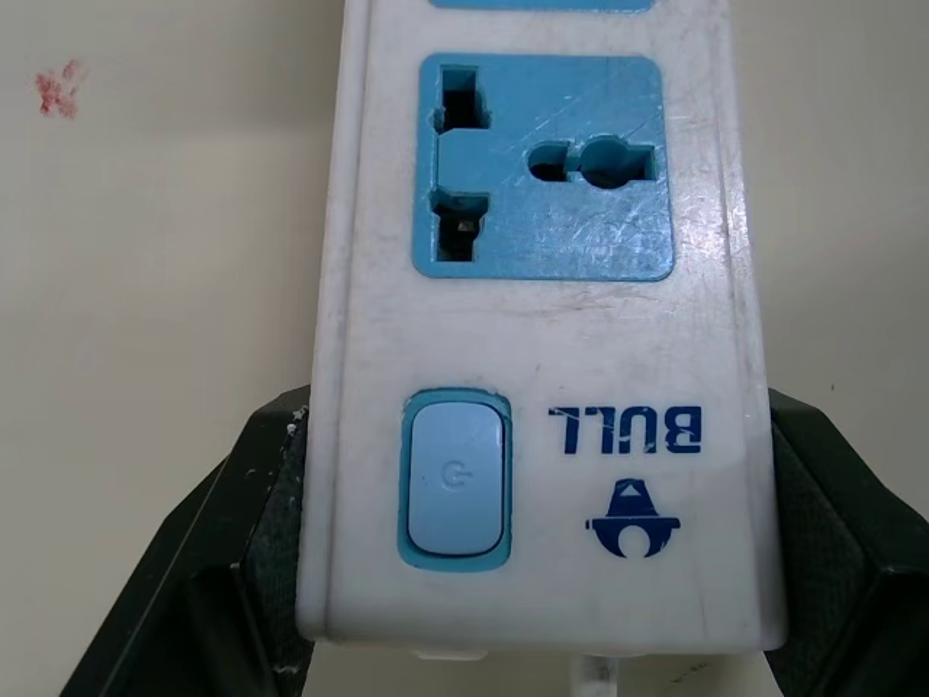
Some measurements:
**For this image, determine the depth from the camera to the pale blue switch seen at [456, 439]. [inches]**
2.8 in

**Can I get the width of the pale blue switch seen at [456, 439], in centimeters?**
1.1 cm

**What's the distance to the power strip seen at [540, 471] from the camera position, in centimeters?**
7.0 cm

